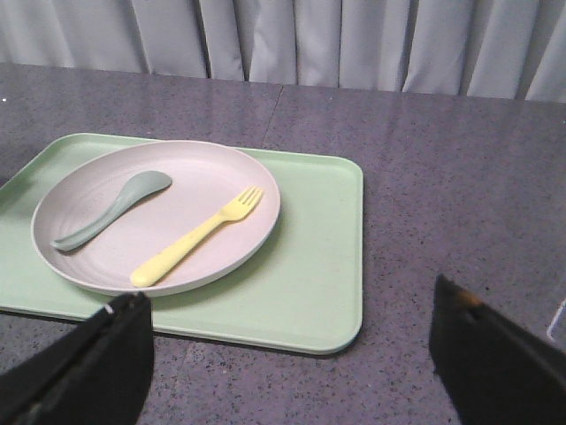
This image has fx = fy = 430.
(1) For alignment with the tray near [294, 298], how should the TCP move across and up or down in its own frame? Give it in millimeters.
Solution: right by 7 millimeters, down by 129 millimeters
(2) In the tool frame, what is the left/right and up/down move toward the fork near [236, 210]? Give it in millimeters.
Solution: left by 50 millimeters, down by 92 millimeters
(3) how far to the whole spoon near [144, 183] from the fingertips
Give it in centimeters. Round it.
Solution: about 37 centimeters
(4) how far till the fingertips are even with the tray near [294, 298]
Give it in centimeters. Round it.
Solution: about 21 centimeters
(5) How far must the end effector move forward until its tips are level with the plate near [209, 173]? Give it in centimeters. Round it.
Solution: about 37 centimeters
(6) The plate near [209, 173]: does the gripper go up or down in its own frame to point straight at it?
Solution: down
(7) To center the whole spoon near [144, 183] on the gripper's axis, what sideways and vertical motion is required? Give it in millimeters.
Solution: left by 147 millimeters, down by 71 millimeters
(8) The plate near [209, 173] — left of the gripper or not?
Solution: yes
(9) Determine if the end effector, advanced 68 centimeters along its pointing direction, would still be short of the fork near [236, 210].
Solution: no
